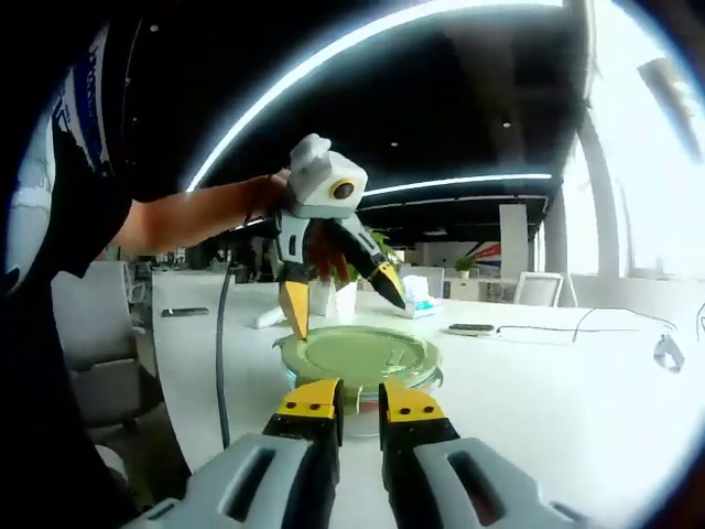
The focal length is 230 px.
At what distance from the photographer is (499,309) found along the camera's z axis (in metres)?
0.840

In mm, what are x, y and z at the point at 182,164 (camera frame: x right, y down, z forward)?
(-3453, -2032, 3054)

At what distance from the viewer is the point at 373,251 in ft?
0.888

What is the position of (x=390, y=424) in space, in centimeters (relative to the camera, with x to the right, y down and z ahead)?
(0.9, 5.3, 6.8)

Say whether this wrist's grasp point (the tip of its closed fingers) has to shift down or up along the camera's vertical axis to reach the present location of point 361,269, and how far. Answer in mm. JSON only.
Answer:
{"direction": "up", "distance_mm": 58}

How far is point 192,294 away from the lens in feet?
2.896

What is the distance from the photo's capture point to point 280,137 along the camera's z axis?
294.2cm

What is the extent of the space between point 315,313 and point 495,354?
54.4cm

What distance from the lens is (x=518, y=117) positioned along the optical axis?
76.63 inches

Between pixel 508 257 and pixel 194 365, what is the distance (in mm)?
5546

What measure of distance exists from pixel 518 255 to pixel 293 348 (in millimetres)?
5533

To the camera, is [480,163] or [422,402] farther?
[480,163]

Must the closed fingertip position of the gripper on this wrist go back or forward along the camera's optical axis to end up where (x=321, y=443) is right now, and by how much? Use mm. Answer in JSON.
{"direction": "back", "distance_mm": 72}

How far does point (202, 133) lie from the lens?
2.381 m

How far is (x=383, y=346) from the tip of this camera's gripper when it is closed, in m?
0.127

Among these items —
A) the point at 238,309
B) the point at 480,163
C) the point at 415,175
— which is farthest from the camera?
the point at 415,175

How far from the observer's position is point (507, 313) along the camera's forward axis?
746 millimetres

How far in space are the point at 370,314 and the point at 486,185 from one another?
4.702m

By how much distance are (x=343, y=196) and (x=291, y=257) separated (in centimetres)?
8.3

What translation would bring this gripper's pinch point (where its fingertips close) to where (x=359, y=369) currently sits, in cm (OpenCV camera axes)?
(-1.5, 3.1, 6.5)

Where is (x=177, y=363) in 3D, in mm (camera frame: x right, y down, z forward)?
(-298, 146, 262)

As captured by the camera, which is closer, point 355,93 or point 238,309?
point 238,309

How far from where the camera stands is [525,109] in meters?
1.755

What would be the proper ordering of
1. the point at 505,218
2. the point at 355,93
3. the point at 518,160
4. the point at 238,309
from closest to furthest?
1. the point at 238,309
2. the point at 355,93
3. the point at 518,160
4. the point at 505,218

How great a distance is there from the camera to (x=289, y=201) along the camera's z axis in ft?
0.753

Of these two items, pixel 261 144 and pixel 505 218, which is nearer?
pixel 261 144

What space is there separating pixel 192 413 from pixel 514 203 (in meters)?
6.022
